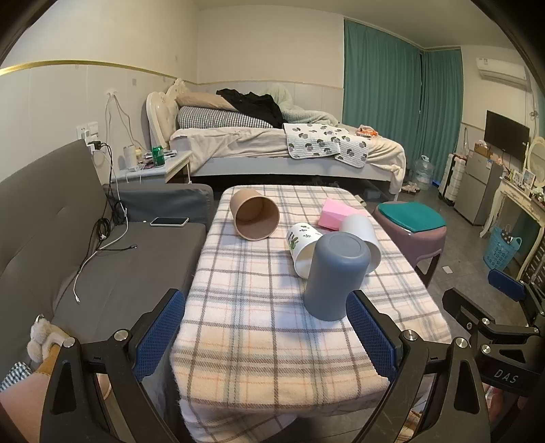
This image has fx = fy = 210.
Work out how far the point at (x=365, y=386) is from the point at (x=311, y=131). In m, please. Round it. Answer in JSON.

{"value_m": 1.6}

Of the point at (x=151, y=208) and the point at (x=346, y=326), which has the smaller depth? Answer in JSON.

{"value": "point at (x=346, y=326)"}

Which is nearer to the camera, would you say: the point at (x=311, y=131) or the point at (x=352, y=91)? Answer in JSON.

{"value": "point at (x=311, y=131)"}

